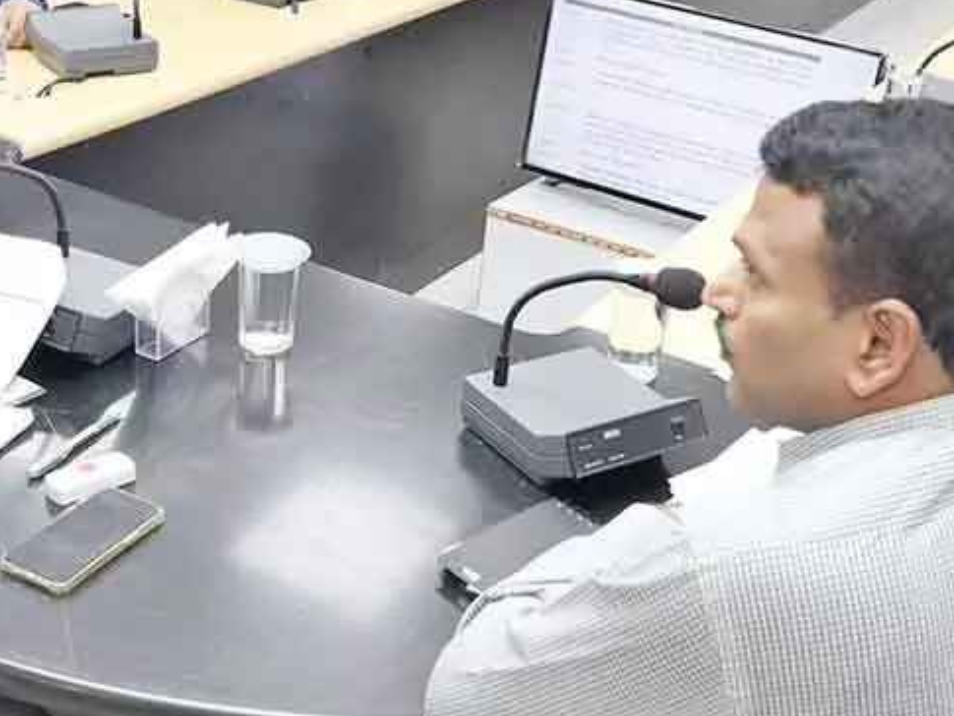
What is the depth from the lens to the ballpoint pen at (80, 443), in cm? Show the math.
Edge pixels: (26, 475), (134, 403)
Actual size parallel to the image plane ≈ 12.3 cm
Size in pixels = √((134 - 26)² + (475 - 403)²) = 130 px
Focal length ≈ 1510 px
Distance = focal length · actual size / size in pixels = 1510 · 12.3 / 130 = 142.9 cm
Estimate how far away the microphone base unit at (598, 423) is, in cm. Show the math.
Edge pixels: (493, 450), (696, 399)
Actual size parallel to the image plane ≈ 19.9 cm
Size in pixels = √((696 - 493)² + (450 - 399)²) = 209 px
Distance = focal length · actual size / size in pixels = 1510 · 19.9 / 209 = 143.8 cm
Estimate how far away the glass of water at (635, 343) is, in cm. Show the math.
Edge pixels: (643, 293), (629, 373)
Actual size parallel to the image plane ≈ 9.6 cm
Size in pixels = √((643 - 629)² + (373 - 293)²) = 81 px
Distance = focal length · actual size / size in pixels = 1510 · 9.6 / 81 = 179.0 cm
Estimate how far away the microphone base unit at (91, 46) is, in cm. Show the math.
Edge pixels: (32, 50), (154, 38)
Actual size parallel to the image plane ≈ 20.4 cm
Size in pixels = √((154 - 32)² + (50 - 38)²) = 123 px
Distance = focal length · actual size / size in pixels = 1510 · 20.4 / 123 = 250.4 cm
